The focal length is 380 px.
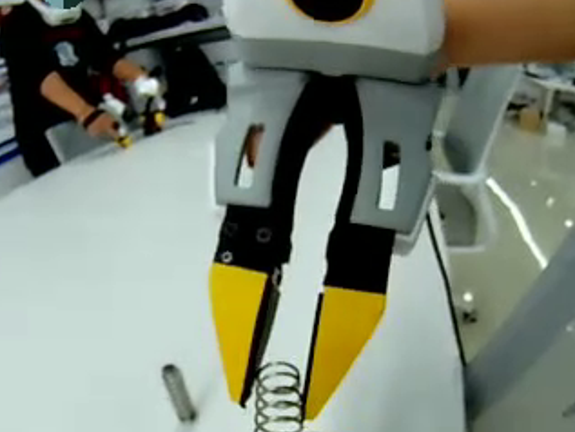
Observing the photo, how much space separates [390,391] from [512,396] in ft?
0.346

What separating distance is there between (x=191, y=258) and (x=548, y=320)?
0.432m

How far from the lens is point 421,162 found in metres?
0.132

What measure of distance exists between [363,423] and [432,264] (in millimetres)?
251

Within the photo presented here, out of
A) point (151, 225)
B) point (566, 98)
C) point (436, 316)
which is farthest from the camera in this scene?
point (566, 98)

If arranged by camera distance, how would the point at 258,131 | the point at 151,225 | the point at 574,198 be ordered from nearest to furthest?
the point at 258,131
the point at 151,225
the point at 574,198

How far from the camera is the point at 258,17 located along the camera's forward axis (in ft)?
0.391

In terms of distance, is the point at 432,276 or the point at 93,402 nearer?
the point at 93,402

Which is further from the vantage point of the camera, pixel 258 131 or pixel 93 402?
pixel 93 402

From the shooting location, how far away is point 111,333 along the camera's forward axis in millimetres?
375

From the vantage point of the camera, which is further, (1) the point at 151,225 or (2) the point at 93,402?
(1) the point at 151,225

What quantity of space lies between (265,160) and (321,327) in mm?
62

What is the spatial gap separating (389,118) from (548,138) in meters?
4.772

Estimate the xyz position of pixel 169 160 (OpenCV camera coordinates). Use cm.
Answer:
(-32.3, -15.8, 102.3)

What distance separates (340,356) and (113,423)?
0.837ft

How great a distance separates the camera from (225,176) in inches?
5.46

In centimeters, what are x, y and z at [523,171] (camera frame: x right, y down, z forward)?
(196.3, -42.2, 276.8)

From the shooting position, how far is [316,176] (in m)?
0.775

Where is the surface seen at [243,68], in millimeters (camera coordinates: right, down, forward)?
(-17, -61, 149)

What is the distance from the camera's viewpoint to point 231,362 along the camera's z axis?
121 mm

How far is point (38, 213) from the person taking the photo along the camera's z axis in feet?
2.531

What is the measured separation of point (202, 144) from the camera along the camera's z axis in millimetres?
1157

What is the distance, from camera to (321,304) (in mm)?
120
